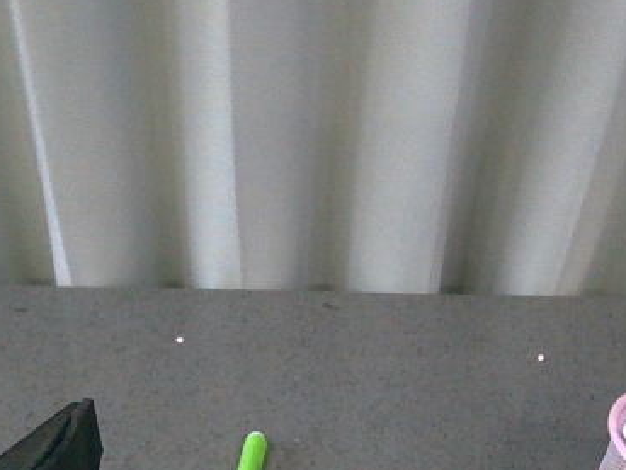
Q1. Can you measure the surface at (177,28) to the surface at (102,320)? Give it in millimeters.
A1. ~261 mm

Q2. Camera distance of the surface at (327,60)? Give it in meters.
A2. It's roughly 0.571 m from the lens.

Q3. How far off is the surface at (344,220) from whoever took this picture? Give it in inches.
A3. About 25.8 in.

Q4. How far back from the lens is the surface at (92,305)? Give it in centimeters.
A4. About 62.9 cm from the camera.

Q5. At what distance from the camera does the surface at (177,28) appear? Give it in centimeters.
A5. It's roughly 55.7 cm from the lens.

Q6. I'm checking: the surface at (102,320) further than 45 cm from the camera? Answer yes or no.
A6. yes

